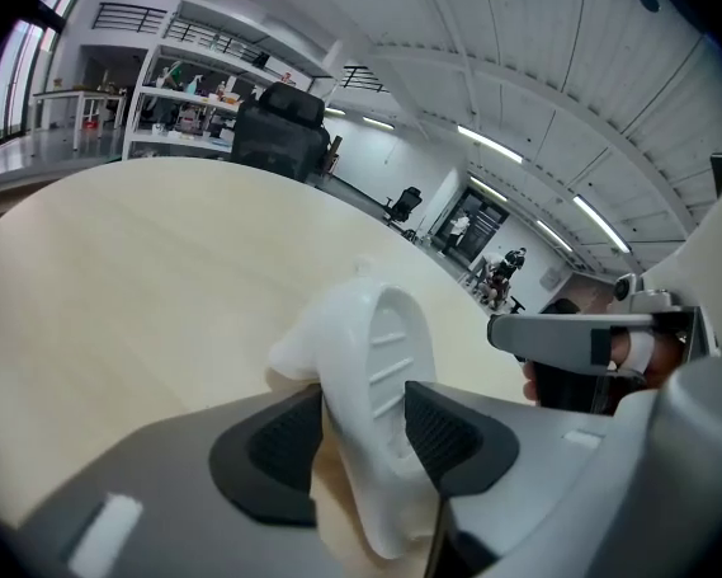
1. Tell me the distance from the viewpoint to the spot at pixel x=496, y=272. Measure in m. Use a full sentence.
From where the picture was taken, the spot at pixel x=496, y=272 is about 3.97 m away.
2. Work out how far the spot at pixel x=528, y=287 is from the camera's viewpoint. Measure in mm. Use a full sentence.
The camera sees the spot at pixel x=528, y=287 at a depth of 4880 mm.
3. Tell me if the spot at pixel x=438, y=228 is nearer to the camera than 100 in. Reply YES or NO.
NO.
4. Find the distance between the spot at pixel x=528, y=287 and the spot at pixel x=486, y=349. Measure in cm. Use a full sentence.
The vector from the spot at pixel x=528, y=287 to the spot at pixel x=486, y=349 has a length of 678 cm.
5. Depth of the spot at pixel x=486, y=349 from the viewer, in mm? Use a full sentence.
In camera coordinates, the spot at pixel x=486, y=349 has a depth of 329 mm.
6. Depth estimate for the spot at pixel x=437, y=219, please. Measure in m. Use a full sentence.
The spot at pixel x=437, y=219 sits 5.46 m from the camera.
